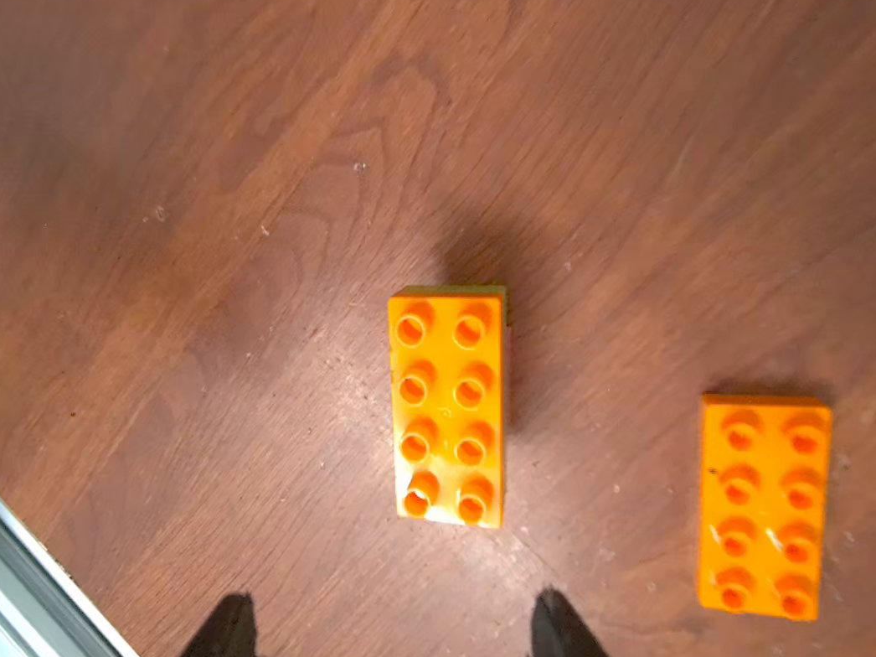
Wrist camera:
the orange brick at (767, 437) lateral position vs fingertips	0.107 meters to the right.
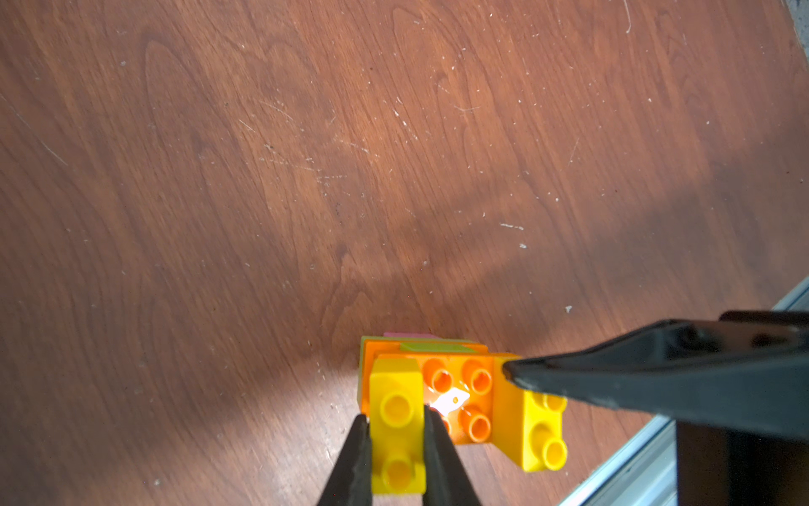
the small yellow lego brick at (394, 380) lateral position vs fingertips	0.001 meters to the left.
